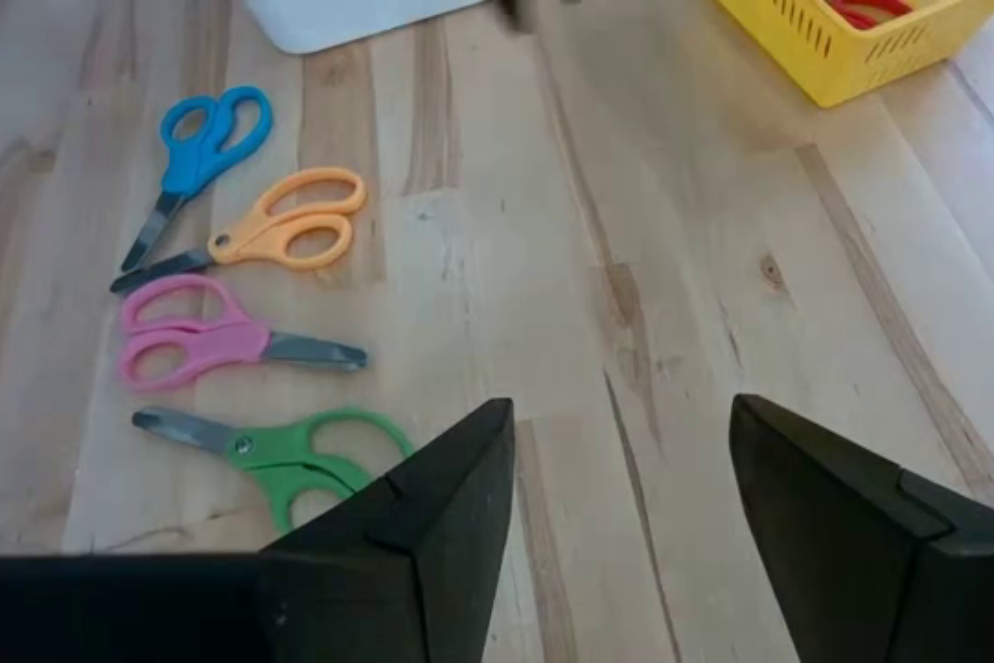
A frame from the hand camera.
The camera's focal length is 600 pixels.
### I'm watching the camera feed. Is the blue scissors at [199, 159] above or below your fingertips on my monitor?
Above

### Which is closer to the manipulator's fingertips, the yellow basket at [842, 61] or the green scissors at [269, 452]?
The green scissors

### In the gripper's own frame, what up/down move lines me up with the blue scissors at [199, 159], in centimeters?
2.9 centimeters up

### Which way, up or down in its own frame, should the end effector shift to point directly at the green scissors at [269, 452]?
Down

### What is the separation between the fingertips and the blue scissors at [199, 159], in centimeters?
30.8 centimeters

